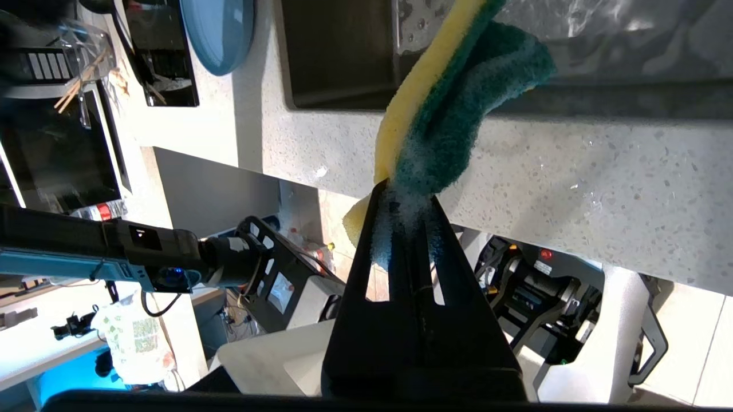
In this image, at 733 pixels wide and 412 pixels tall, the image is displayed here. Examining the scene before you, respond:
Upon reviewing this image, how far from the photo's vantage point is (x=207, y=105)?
66.8cm

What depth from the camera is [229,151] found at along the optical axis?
25.63 inches

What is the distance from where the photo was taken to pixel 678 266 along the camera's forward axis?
23.4cm

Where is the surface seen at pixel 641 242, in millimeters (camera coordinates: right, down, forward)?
(183, 23, 244)

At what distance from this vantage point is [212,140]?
691 mm

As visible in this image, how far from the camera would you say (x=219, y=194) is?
1.318 metres

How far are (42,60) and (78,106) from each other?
0.154 m

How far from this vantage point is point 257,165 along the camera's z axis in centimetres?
59.1

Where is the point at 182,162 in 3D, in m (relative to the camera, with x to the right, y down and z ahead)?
(-0.601, -0.152, 1.185)

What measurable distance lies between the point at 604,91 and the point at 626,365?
0.821 metres

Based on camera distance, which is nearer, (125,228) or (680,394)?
(125,228)

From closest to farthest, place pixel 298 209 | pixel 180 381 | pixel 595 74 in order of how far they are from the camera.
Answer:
pixel 595 74, pixel 180 381, pixel 298 209

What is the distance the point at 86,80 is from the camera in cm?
100.8

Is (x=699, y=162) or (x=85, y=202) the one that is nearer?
(x=699, y=162)

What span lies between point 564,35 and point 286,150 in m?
0.372

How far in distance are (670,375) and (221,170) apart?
4.967 ft

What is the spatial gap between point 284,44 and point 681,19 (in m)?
0.421

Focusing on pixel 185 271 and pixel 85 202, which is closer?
pixel 185 271

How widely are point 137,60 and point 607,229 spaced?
3.236 ft

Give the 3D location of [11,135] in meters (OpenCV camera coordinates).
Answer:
(-1.022, -0.212, 1.044)

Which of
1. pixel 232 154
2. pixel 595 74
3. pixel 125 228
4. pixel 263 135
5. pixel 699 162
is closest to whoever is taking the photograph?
pixel 699 162

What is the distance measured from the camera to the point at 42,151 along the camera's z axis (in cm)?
110.0

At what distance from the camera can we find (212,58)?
1.903ft
